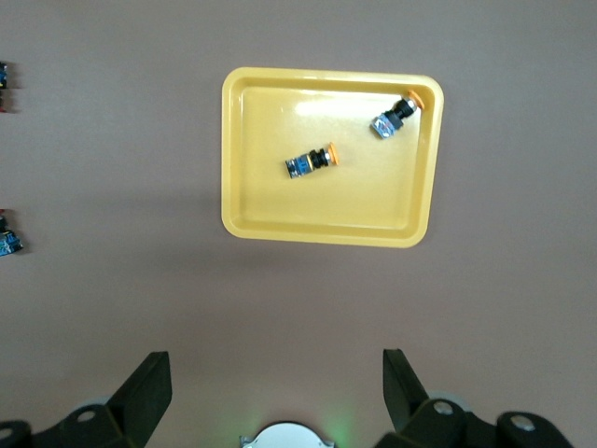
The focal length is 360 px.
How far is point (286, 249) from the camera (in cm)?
62.4
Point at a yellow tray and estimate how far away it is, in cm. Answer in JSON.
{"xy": [233, 158], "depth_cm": 57.8}
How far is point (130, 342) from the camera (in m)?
0.68
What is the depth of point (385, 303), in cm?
63.6
